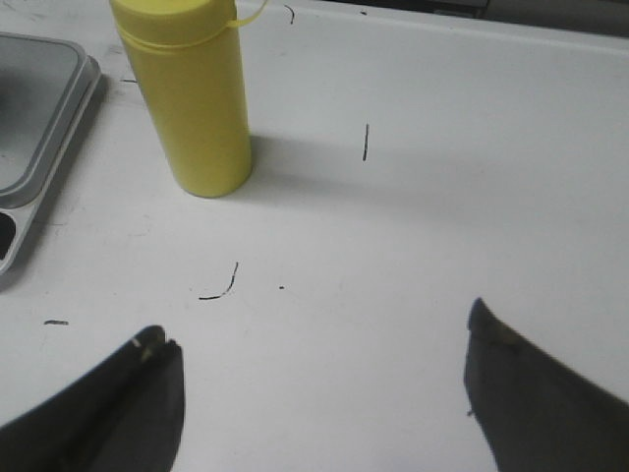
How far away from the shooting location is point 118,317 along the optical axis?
32.2 centimetres

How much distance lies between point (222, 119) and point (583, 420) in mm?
264

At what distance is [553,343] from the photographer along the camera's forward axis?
12.82 inches

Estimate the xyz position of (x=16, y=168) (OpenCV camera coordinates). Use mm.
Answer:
(-199, -38, 329)

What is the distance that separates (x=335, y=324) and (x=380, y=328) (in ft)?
0.100

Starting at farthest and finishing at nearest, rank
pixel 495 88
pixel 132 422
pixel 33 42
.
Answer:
pixel 495 88 > pixel 33 42 > pixel 132 422

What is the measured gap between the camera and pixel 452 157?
1.303 feet

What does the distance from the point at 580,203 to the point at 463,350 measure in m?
0.159

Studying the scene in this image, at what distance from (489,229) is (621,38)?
0.271 m

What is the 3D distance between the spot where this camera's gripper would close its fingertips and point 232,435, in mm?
204

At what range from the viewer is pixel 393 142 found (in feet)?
1.319

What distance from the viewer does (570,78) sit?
445mm

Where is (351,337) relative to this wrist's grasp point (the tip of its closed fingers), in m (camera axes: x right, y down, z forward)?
(0.023, 0.043, 0.205)

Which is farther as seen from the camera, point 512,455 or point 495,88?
point 495,88

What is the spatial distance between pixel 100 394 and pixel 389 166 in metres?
0.332

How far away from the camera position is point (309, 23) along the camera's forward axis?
1.521ft

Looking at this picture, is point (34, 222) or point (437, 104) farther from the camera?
point (437, 104)

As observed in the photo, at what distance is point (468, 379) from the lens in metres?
0.115

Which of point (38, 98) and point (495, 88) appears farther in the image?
point (495, 88)

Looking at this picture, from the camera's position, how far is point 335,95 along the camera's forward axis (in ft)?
1.387

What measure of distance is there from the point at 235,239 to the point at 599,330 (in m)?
0.259

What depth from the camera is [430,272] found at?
1.138ft

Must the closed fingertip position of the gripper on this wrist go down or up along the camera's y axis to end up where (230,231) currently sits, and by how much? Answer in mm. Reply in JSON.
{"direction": "up", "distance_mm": 27}

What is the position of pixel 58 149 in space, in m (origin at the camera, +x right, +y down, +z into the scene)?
(-0.184, -0.054, 0.354)

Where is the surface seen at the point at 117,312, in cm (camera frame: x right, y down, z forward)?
(-12.9, 5.8, 32.3)

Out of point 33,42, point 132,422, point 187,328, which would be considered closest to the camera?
point 132,422

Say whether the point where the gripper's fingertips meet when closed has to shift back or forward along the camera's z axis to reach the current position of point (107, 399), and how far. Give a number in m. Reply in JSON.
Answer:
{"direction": "back", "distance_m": 0.036}
